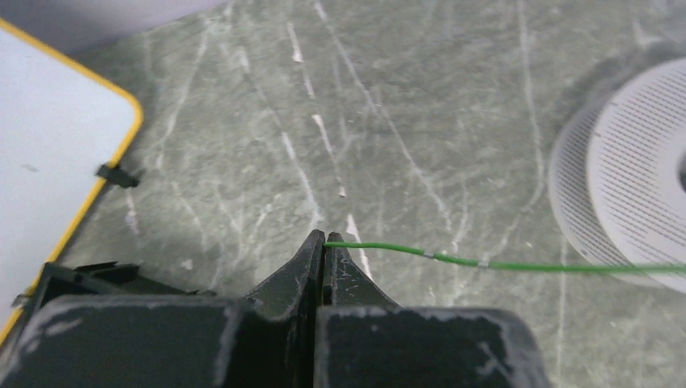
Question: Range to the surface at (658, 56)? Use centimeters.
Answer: ~35.8 cm

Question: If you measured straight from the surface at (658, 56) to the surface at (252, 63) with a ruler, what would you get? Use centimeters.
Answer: ~42.7 cm

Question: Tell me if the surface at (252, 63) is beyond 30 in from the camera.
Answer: No

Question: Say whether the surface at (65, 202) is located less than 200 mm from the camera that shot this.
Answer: No

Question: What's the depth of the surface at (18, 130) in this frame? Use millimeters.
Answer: ~300 mm

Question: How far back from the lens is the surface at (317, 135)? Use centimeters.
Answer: ~37.2 cm

